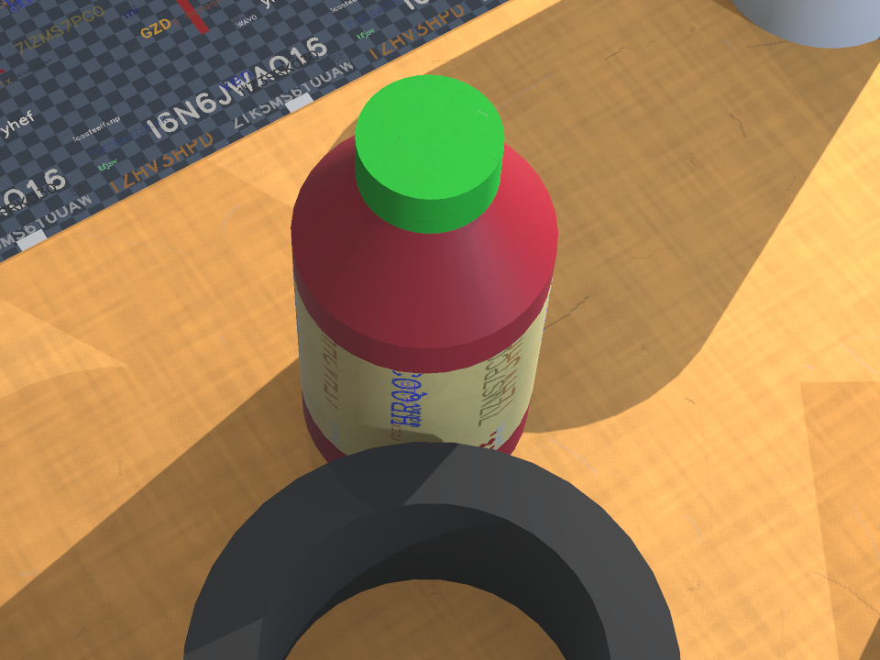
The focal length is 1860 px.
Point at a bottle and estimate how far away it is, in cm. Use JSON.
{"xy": [421, 276], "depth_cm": 38.2}
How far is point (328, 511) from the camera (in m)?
0.41
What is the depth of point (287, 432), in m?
0.47
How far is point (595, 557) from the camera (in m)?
0.41
